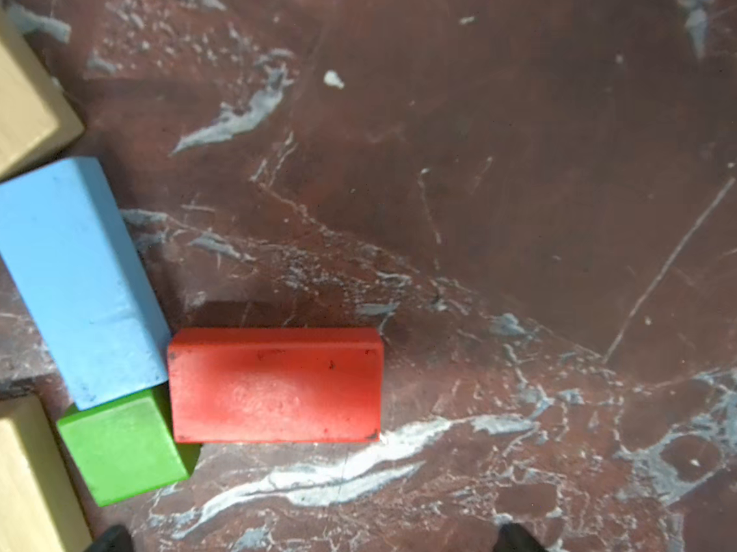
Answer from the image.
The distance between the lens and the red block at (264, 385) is 5 inches.
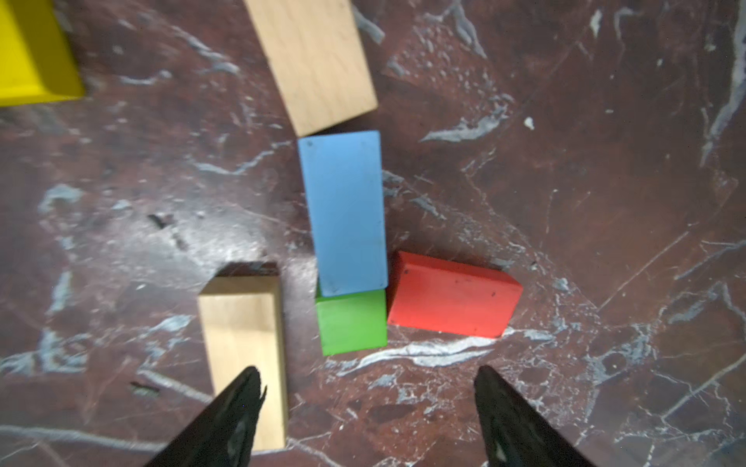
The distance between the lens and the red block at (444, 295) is 5 inches.
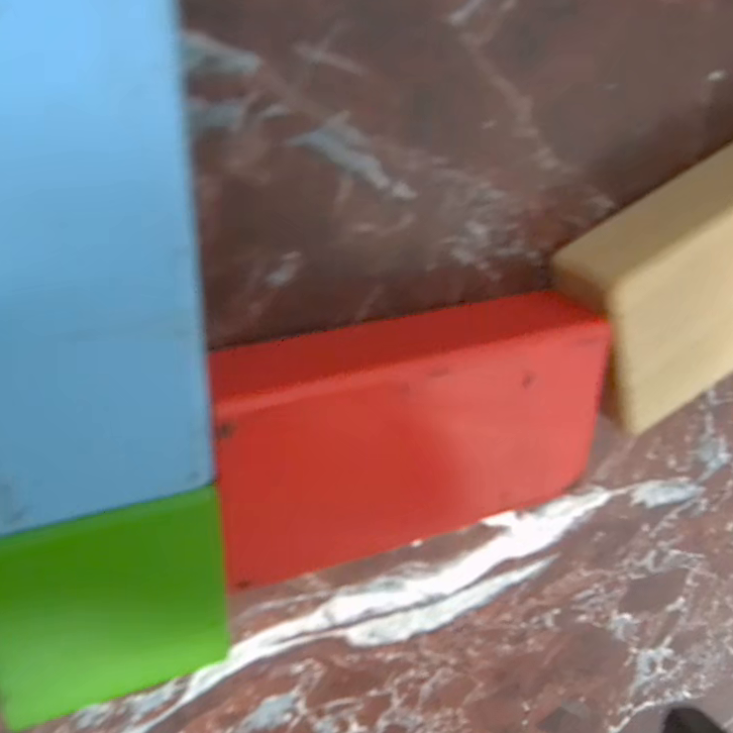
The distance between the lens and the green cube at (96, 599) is 3 inches.
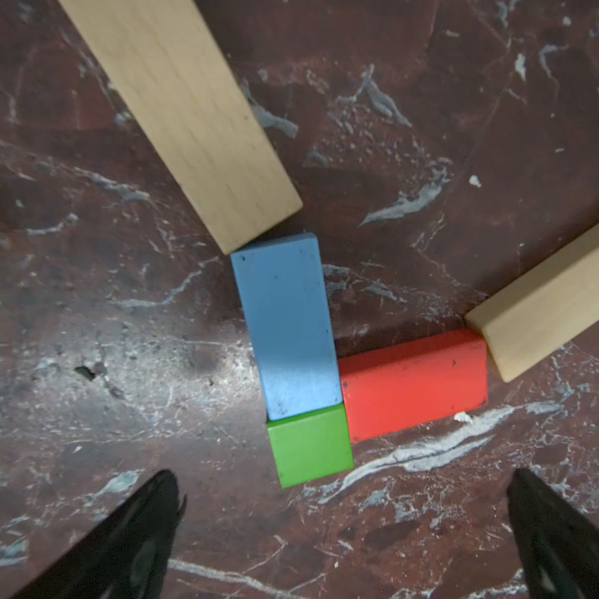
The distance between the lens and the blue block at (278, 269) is 4 inches.
